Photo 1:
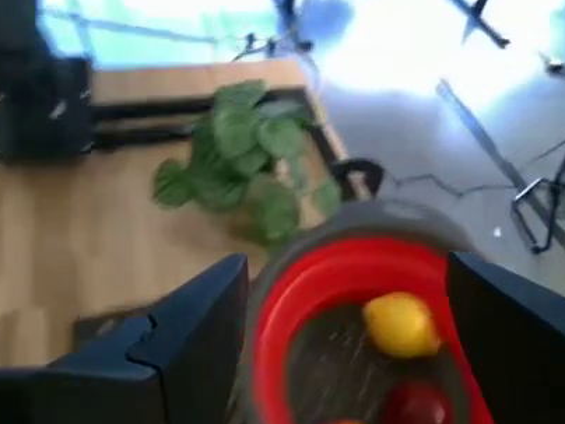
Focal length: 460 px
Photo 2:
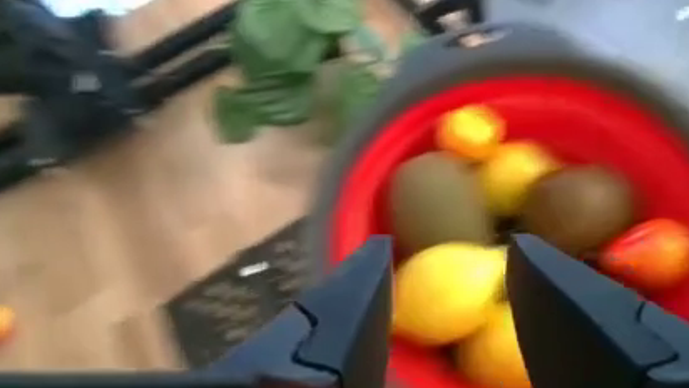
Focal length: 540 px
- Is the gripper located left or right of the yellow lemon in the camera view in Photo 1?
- Left.
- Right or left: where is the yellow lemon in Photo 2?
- Right.
